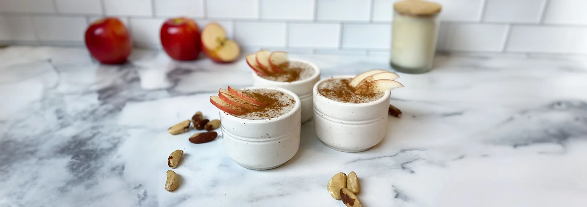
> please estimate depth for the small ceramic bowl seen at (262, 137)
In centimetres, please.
59.7 cm
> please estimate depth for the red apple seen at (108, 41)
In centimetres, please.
87.3 cm
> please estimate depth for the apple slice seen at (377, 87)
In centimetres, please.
66.0 cm
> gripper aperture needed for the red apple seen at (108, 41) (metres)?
0.083 m
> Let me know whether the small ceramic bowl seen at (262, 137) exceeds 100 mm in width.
No
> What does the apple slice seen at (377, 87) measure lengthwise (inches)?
2.3 in
